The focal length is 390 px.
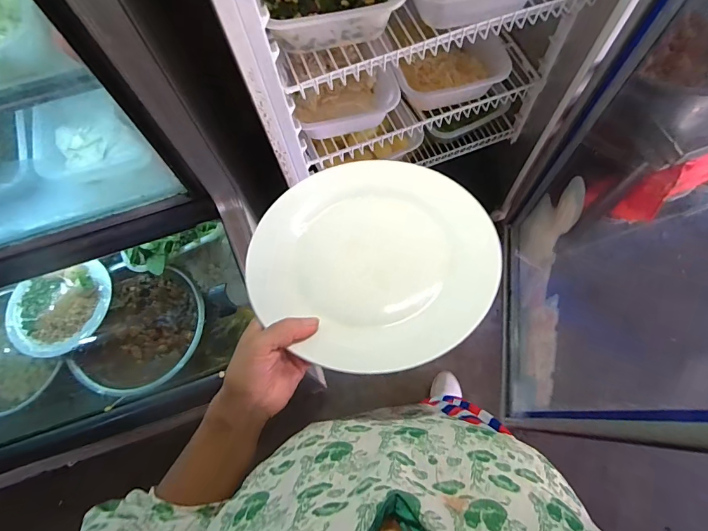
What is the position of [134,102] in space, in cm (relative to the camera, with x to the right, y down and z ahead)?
(-28.8, -21.4, 52.8)

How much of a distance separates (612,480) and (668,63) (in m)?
1.24

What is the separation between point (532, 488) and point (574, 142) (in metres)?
0.74

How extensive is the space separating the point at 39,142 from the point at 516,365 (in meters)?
1.18

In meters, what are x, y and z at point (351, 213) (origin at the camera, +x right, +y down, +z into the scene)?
(-0.002, -0.058, 0.441)

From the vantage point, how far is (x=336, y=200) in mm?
449

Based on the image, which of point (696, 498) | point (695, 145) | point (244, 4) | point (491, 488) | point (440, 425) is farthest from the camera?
point (696, 498)

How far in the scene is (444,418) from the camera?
35.9 centimetres

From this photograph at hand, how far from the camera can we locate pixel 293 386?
1.238 feet

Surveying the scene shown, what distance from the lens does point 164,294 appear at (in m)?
1.04

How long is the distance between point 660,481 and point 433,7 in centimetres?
151.9

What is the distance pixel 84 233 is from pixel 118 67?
0.44 meters

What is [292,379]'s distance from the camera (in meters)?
0.38

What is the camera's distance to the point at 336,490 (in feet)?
0.86

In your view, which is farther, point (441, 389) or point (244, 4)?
point (441, 389)

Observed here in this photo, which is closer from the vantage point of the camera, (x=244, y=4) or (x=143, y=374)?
(x=244, y=4)

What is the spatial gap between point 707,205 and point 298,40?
5.170 ft

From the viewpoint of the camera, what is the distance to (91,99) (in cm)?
81.6

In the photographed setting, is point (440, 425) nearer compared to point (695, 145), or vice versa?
point (440, 425)

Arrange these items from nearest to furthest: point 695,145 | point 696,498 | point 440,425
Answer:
point 440,425 → point 695,145 → point 696,498

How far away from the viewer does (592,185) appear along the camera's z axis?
104.3cm

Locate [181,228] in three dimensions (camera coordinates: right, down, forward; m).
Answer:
(-0.364, -0.077, 0.846)

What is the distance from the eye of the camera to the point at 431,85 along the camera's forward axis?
76.5 centimetres
